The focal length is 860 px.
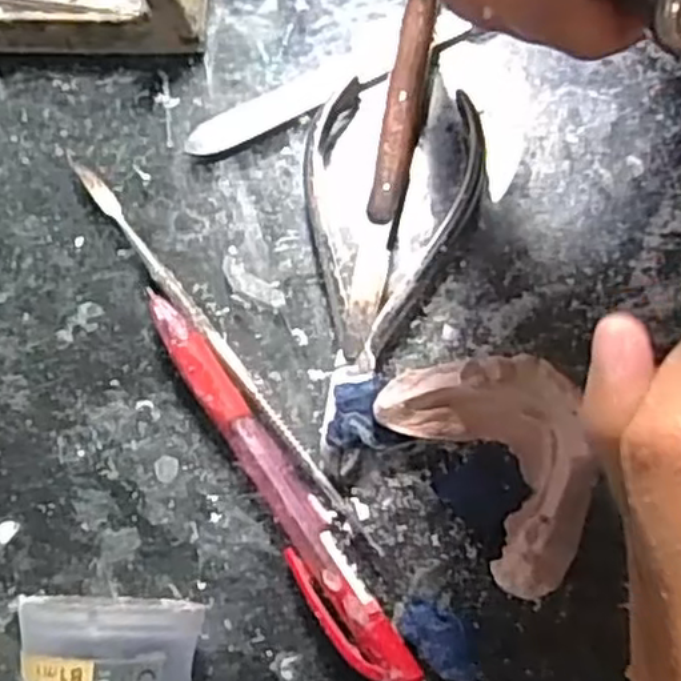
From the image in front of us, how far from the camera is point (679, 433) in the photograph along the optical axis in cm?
12.1

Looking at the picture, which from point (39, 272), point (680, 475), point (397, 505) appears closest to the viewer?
point (680, 475)

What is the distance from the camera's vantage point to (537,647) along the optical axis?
0.23 m

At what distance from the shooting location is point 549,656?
225mm

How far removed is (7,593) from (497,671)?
0.14 meters

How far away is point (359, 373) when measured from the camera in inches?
9.72

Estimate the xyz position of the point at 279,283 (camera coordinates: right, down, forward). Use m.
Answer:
(-0.019, -0.017, 0.269)

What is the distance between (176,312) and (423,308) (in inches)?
2.89

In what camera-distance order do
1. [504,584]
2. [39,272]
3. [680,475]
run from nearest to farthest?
1. [680,475]
2. [504,584]
3. [39,272]

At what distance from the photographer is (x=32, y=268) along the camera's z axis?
0.28 meters

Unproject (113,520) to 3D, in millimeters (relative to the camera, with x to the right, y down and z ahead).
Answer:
(-66, 52, 250)

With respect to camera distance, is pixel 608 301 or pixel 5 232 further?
pixel 5 232

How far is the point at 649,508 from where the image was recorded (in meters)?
0.12

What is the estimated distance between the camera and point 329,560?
0.23 metres

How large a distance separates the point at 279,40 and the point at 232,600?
0.597 feet

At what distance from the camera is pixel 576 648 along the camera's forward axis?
0.23 metres

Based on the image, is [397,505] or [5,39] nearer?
[397,505]

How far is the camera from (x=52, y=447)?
25.8 cm

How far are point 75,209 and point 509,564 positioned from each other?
0.17m

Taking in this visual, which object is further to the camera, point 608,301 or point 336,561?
point 608,301

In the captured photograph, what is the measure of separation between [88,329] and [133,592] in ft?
0.27

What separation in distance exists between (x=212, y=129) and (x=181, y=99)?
1.8 cm

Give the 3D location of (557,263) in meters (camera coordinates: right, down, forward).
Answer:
(0.067, -0.023, 0.263)
